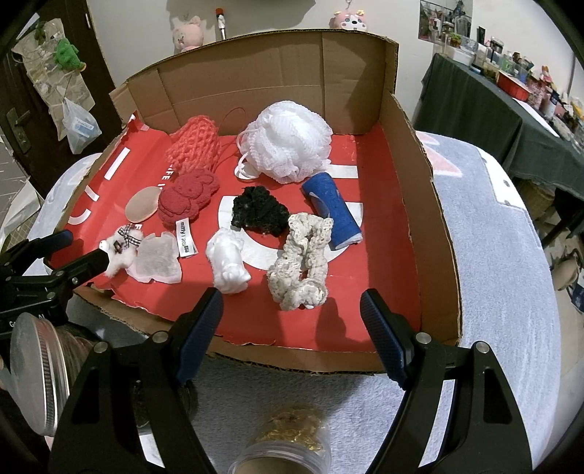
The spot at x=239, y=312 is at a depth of 15.5 cm.
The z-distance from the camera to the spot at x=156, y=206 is 22.3 cm.
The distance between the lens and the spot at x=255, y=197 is 17.8 cm.
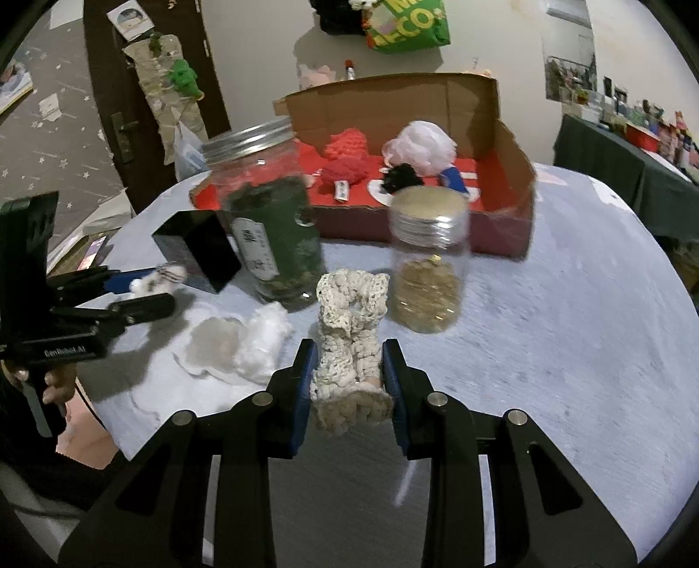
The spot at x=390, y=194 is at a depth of 29.7 cm.
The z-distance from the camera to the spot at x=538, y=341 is 13.1 cm.
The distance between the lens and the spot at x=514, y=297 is 16.0 cm.
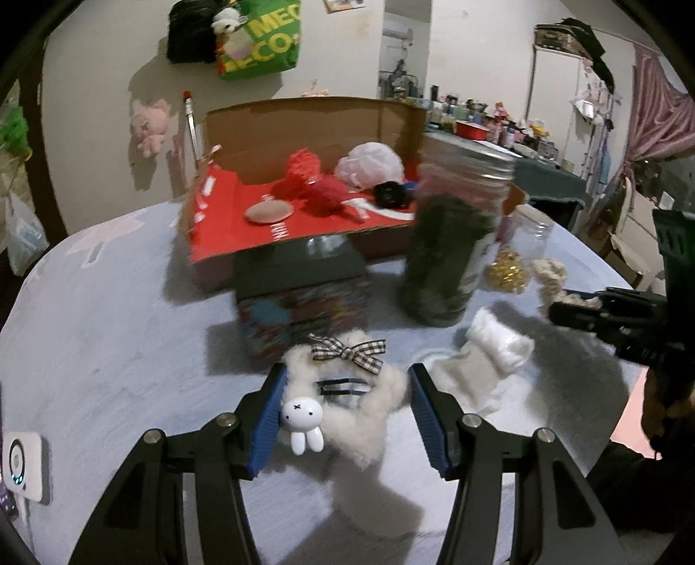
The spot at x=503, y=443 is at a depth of 6.7 cm.
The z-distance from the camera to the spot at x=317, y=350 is 11.4 cm.
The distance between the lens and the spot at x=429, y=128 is 106.6 cm.
